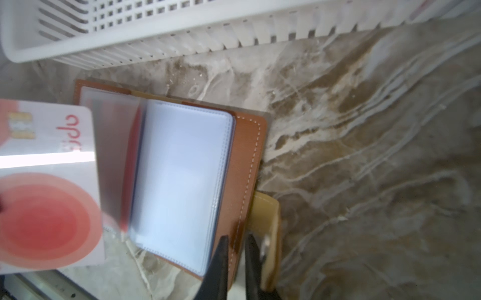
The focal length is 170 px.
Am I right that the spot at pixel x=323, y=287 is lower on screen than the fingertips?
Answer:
Yes.
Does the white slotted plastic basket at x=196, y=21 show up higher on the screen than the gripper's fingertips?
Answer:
Yes.
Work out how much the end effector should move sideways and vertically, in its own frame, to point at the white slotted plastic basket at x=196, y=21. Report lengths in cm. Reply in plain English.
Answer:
To line the gripper up with the white slotted plastic basket at x=196, y=21 in its own frame, it should move 1.5 centimeters left and 10.0 centimeters up.
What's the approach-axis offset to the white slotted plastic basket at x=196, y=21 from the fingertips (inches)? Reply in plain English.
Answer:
The approach-axis offset between the TCP and the white slotted plastic basket at x=196, y=21 is 0.7 inches.
